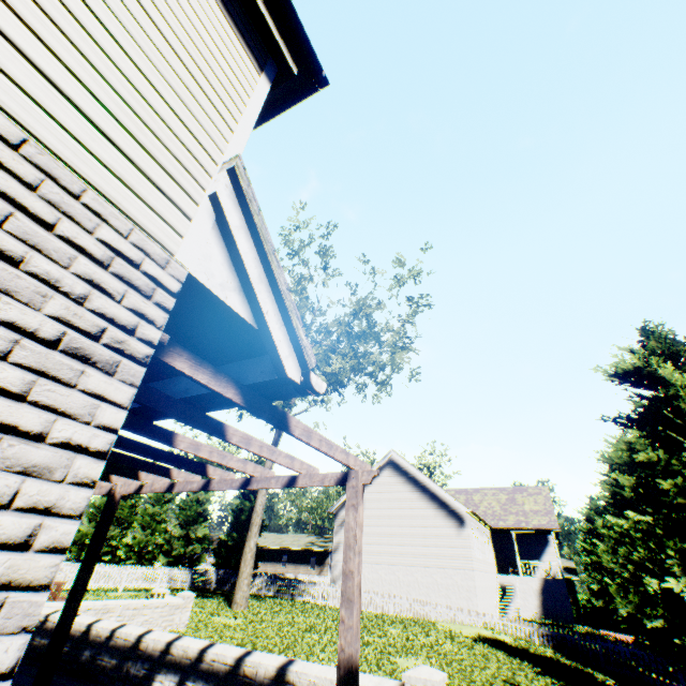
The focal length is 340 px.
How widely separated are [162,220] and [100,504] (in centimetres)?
5497

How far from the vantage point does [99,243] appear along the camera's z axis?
1.69 metres

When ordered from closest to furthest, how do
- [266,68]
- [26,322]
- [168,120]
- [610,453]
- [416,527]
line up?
[26,322]
[168,120]
[266,68]
[610,453]
[416,527]

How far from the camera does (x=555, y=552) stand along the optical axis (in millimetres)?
27781

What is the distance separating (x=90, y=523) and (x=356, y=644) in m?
53.9

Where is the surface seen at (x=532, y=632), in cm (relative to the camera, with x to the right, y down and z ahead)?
(948, 1453, 1719)

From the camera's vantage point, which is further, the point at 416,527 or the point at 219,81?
the point at 416,527

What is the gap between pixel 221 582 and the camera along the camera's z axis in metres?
28.5

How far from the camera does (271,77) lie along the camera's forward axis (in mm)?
3754

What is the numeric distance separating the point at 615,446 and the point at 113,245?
68.7ft

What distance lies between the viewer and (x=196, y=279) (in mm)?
2215

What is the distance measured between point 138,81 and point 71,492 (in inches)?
92.1

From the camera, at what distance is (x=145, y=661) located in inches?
237

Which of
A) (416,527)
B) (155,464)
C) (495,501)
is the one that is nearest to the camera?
(155,464)

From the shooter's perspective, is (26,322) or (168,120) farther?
(168,120)

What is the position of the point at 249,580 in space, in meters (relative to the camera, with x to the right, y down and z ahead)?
(-4.90, 12.42, 17.94)

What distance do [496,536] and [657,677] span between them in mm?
18372

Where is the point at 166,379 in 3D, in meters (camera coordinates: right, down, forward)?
(-1.79, 0.38, 3.49)

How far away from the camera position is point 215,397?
3162 millimetres

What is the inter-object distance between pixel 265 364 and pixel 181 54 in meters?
2.41

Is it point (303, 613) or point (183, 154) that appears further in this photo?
point (303, 613)

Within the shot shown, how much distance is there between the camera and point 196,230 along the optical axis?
227 cm

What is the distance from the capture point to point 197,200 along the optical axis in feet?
7.75
